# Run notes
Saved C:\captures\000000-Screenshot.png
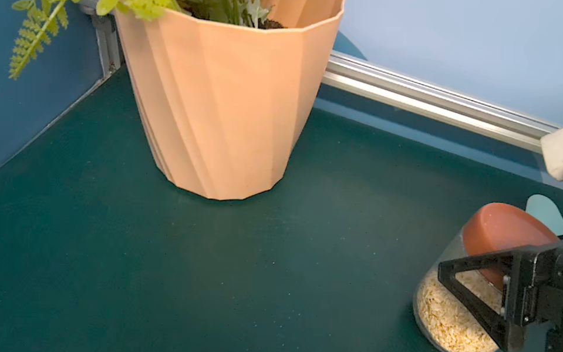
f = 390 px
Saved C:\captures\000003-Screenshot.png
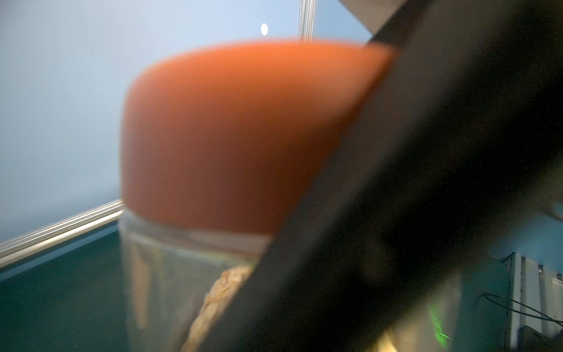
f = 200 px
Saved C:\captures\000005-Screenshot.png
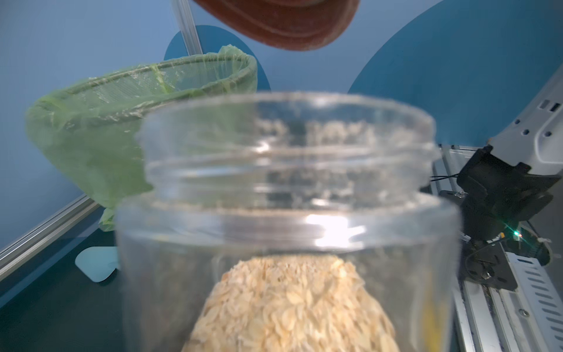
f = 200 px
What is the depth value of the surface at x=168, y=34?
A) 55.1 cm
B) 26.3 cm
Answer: A
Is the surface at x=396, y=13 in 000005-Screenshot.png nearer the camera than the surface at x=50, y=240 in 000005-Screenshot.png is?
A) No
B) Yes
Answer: A
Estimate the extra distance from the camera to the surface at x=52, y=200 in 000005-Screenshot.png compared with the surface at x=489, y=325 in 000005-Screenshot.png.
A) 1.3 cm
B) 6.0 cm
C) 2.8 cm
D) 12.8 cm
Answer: D
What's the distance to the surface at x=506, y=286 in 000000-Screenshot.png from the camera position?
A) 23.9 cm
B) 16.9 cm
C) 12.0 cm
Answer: A
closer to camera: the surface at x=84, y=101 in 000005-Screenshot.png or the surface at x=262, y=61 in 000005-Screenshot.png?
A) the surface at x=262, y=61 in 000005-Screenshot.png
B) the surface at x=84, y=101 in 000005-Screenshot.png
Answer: B
